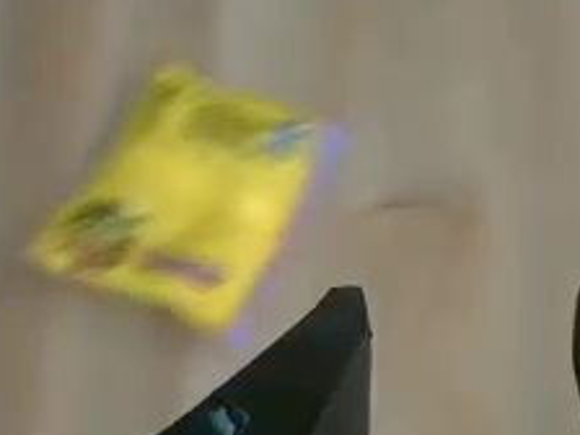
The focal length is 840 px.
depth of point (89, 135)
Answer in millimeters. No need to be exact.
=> roughly 290 millimeters
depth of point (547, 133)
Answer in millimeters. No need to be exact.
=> roughly 265 millimeters
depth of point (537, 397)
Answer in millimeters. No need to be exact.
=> roughly 242 millimeters
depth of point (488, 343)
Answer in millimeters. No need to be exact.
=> roughly 249 millimeters
